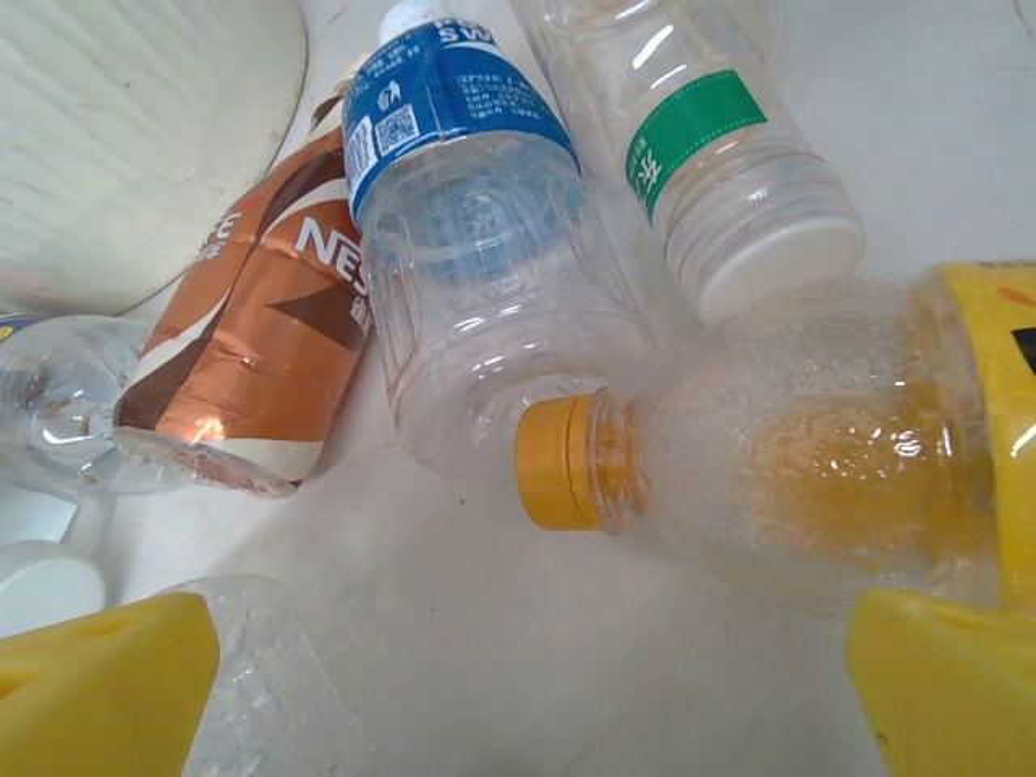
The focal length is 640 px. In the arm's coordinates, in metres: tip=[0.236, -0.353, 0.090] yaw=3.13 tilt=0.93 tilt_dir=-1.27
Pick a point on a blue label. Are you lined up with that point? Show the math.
Blue label: pixel (441, 81)
Where the gripper would land if lowered vertically: (645, 641)
Offset right in the image: about -0.029 m
Offset up in the image: about 0.137 m
Image right, in the arm's axes = (cos(yaw), sin(yaw)) = (cos(3.13), sin(3.13)) = (-1.000, 0.012)
Image up, in the arm's axes = (-sin(yaw), cos(yaw)) = (-0.012, -1.000)
Move = offset right * image right + offset up * image up = -0.029 * (-1.000, 0.012) + 0.137 * (-0.012, -1.000) = (0.027, -0.137) m
New position = tip + move = (0.236, -0.353) + (0.027, -0.137) = (0.263, -0.490) m
Length of the move = sqrt(0.027^2 + (-0.137)^2) = 0.140 m
Lined up (within 0.02 m)? 0.140 >= 0.02, so no
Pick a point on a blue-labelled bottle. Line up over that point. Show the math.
Blue-labelled bottle: pixel (502, 300)
Where the gripper would land if lowered vertically: (645, 641)
Offset right in the image: about -0.017 m
Offset up in the image: about 0.074 m
Image right, in the arm's axes = (cos(yaw), sin(yaw)) = (cos(3.13), sin(3.13)) = (-1.000, 0.012)
Image up, in the arm's axes = (-sin(yaw), cos(yaw)) = (-0.012, -1.000)
Move = offset right * image right + offset up * image up = -0.017 * (-1.000, 0.012) + 0.074 * (-0.012, -1.000) = (0.016, -0.074) m
New position = tip + move = (0.236, -0.353) + (0.016, -0.074) = (0.252, -0.427) m
Length of the move = sqrt(0.016^2 + (-0.074)^2) = 0.076 m
Lined up to begin with (within 0.02 m)? 0.076 >= 0.02, so no
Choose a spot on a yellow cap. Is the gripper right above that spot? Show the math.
Yellow cap: pixel (552, 465)
Where the gripper would land if lowered vertically: (645, 641)
Offset right in the image: about -0.006 m
Offset up in the image: about 0.032 m
Image right, in the arm's axes = (cos(yaw), sin(yaw)) = (cos(3.13), sin(3.13)) = (-1.000, 0.012)
Image up, in the arm's axes = (-sin(yaw), cos(yaw)) = (-0.012, -1.000)
Move = offset right * image right + offset up * image up = -0.006 * (-1.000, 0.012) + 0.032 * (-0.012, -1.000) = (0.006, -0.032) m
New position = tip + move = (0.236, -0.353) + (0.006, -0.032) = (0.242, -0.385) m
Length of the move = sqrt(0.006^2 + (-0.032)^2) = 0.033 m
Lined up (within 0.02 m)? 0.033 >= 0.02, so no
